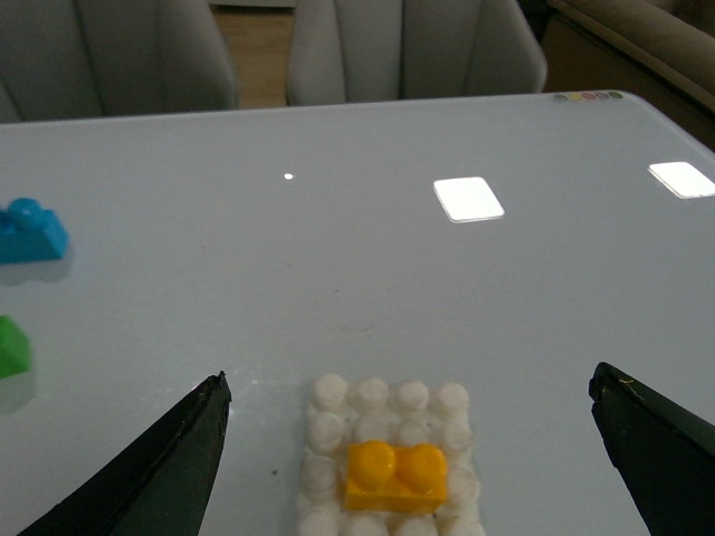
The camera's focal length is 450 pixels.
[INFO] the green brick at <13, 341> along-axis offset from the jaw tips (cm): 19.3
[INFO] the green brick at <13, 341> side relative to gripper (left/right): left
[INFO] EE vertical move in image to aim at the yellow block at <393, 479>: down
[INFO] the yellow block at <393, 479> depth along approach from the jaw tips (cm): 9.8
